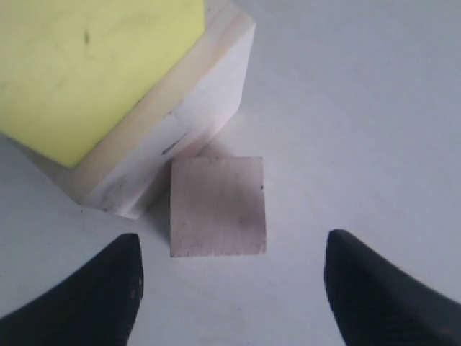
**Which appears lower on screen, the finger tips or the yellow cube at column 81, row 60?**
the finger tips

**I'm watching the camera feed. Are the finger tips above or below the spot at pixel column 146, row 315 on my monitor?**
above

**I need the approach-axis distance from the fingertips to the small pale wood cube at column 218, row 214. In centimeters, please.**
2.5 centimeters

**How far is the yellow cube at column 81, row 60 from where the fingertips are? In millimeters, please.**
78 millimeters

